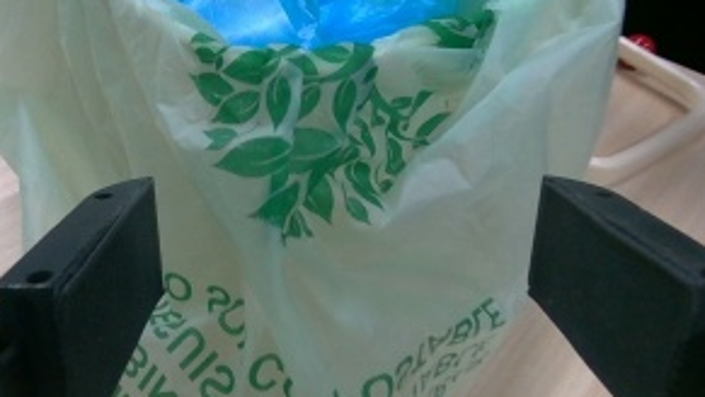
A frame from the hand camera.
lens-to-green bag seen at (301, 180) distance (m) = 0.099
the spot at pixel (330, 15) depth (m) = 0.178
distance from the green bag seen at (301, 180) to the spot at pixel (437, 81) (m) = 0.039
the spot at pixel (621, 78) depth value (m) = 0.416
